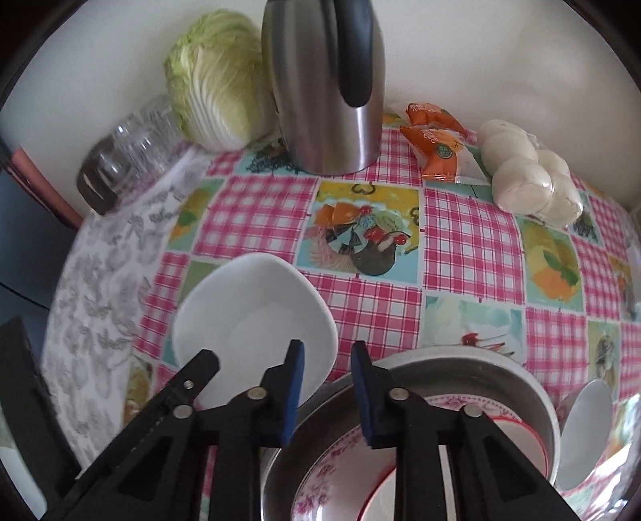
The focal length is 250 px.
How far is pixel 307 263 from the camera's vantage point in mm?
232

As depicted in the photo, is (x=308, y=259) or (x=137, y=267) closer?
(x=308, y=259)

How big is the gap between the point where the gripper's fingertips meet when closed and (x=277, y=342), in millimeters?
89

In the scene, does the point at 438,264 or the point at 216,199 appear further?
the point at 216,199

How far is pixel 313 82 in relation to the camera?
169 mm

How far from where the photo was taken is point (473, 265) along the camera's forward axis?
0.706ft

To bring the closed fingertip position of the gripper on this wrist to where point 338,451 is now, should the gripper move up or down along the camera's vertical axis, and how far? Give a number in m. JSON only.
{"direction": "down", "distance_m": 0.068}

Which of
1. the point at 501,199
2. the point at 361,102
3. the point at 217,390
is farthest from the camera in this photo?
the point at 501,199

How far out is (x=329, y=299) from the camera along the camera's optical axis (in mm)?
218

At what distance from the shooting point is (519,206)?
0.21 m

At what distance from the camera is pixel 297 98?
0.622 ft

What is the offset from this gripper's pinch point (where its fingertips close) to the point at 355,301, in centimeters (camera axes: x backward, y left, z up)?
(-8.6, -2.5, 1.9)

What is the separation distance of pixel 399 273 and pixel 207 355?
174mm

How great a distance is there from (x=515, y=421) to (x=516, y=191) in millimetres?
226

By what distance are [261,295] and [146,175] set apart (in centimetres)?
32.1

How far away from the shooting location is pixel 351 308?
0.699ft

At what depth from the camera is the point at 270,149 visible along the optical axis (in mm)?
309

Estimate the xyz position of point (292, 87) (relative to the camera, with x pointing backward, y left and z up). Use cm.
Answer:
(-18.0, 3.2, 18.6)

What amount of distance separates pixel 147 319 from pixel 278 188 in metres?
0.22

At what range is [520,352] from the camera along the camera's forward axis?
0.585 feet

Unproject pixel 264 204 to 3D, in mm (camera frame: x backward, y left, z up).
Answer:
(-264, 69, 89)

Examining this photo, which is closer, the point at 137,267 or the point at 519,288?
the point at 519,288

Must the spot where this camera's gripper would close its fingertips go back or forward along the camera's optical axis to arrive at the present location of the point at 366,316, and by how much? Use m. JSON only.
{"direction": "forward", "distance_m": 0.080}

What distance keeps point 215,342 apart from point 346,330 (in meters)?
0.11

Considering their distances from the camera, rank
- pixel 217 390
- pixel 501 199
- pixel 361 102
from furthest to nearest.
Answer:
pixel 501 199 > pixel 217 390 > pixel 361 102

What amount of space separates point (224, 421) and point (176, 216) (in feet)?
0.99

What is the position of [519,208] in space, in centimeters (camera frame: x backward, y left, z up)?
(-21.6, -23.2, 8.8)
